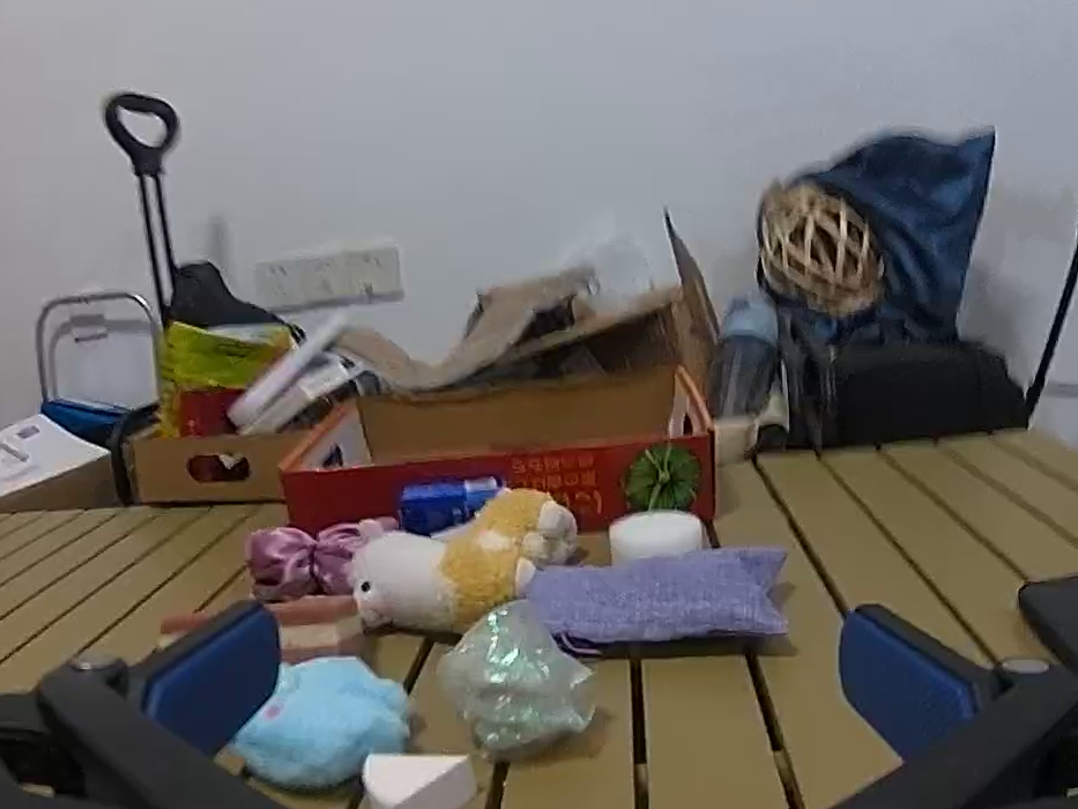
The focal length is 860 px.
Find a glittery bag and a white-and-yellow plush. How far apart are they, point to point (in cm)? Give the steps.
Glittery bag: pixel (520, 678), depth ≈ 33.6 cm
White-and-yellow plush: pixel (462, 569), depth ≈ 46.4 cm
Difference across the image ≈ 4.3 cm
Depth difference = 46.4 − 33.6 = 12.8 cm
Straight-line distance = √(difference across the image² + depth difference²) = √(4.3² + 12.8²) = 13.5 cm
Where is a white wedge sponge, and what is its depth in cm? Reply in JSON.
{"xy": [422, 794], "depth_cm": 30.1}
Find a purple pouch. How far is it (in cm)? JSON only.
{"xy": [659, 598], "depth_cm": 42.7}
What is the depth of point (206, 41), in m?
1.306
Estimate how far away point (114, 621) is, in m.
0.526
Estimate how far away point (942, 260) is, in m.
1.060
